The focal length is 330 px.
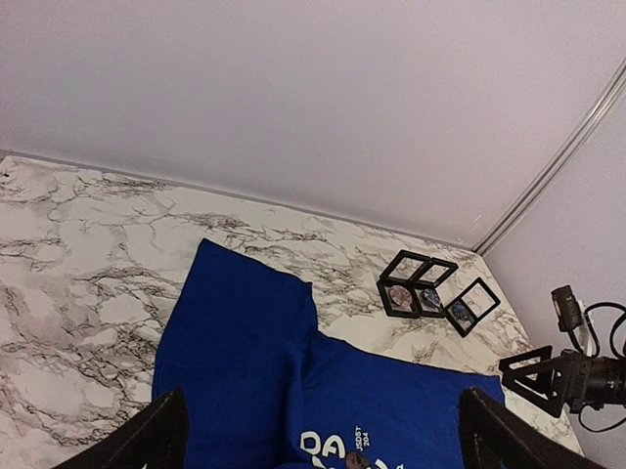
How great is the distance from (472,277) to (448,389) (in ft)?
1.238

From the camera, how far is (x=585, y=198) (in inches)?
24.99

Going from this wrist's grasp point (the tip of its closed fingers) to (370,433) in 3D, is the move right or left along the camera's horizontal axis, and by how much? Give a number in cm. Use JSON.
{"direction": "right", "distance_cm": 5.9}

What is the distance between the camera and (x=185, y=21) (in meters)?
0.352

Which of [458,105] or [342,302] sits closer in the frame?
[342,302]

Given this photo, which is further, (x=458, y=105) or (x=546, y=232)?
(x=546, y=232)

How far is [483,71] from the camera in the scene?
1.643 feet

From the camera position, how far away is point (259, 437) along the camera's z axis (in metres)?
0.287

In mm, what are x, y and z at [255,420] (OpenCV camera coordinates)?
(-65, 184, 299)

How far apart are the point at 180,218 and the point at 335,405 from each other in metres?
0.333

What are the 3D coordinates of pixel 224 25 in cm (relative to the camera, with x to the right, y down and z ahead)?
(-13.0, -29.3, 37.3)

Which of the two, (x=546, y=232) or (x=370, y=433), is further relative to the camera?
(x=546, y=232)

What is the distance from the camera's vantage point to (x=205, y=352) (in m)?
0.327

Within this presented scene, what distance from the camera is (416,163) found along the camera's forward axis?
24.72 inches

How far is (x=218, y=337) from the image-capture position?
0.349 metres

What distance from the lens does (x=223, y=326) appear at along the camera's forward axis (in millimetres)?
363

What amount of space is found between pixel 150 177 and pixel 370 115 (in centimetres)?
38.9

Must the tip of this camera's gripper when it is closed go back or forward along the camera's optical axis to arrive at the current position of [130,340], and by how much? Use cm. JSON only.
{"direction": "forward", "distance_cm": 20.7}

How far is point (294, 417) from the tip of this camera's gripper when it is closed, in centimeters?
23.0

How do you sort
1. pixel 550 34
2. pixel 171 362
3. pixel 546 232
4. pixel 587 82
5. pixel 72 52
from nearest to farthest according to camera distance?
1. pixel 171 362
2. pixel 72 52
3. pixel 550 34
4. pixel 587 82
5. pixel 546 232

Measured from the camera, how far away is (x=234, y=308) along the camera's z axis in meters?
0.390

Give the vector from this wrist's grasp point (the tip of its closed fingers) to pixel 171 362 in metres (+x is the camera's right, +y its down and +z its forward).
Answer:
(-0.151, 0.072, 0.205)

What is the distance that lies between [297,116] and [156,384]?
42.7cm

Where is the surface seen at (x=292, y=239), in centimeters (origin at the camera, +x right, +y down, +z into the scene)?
(-4.3, -0.1, 54.0)

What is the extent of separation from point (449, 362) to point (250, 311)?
340 mm

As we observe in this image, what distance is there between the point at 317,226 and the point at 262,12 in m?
0.372

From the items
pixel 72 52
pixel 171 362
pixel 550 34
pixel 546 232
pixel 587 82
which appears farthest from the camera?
pixel 546 232
